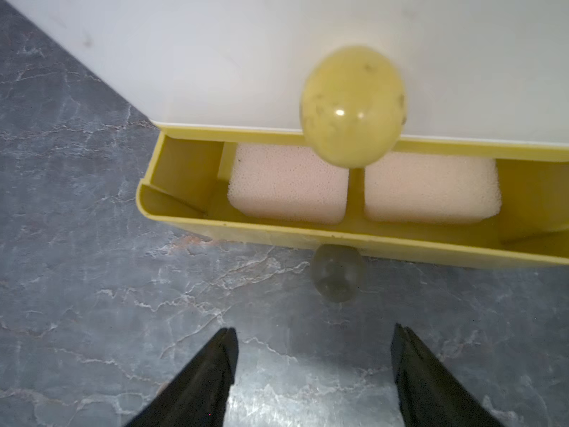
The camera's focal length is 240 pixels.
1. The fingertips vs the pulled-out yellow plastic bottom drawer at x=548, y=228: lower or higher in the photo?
Lower
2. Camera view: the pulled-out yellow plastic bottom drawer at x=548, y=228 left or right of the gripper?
right
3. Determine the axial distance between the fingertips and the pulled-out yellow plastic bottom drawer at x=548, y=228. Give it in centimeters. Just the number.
3.5
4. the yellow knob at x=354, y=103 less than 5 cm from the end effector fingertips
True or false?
False
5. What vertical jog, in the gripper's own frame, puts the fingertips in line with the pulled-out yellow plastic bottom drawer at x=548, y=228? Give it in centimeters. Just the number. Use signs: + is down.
-2.9
